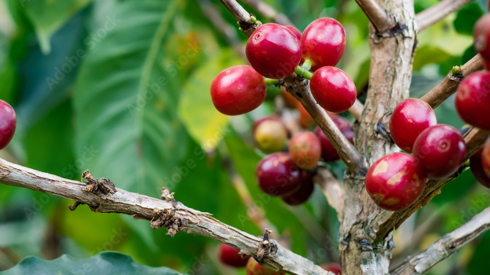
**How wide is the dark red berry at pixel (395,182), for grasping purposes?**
Roughly 0.014 m

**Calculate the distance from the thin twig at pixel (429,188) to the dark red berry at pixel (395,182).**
Roughly 0.013 m

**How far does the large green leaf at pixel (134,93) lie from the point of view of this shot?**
Roughly 0.380 m

